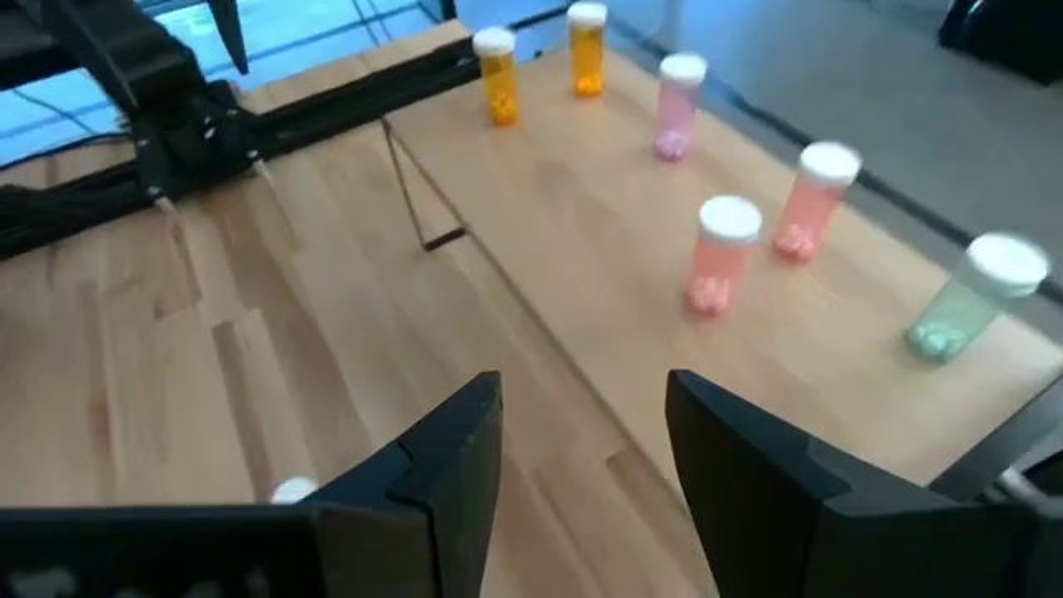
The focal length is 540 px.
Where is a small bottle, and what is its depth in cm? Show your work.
Location: (1002, 271)
Edge pixels: (916, 353), (1027, 243)
Size in pixels = sqrt((1027 - 916)**2 + (353 - 243)**2) = 156 px
Actual size ~ 6.5 cm
Distance = focal length * actual size / size in pixels = 540 * 6.5 / 156 = 22.5 cm
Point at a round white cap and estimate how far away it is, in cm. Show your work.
Location: (728, 215)
Edge pixels: (700, 220), (761, 220)
Size in pixels = 761 - 700 = 61 px
Actual size ~ 2.7 cm
Distance = focal length * actual size / size in pixels = 540 * 2.7 / 61 = 23.9 cm
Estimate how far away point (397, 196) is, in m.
0.581
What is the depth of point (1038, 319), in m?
1.392
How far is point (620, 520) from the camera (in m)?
0.364
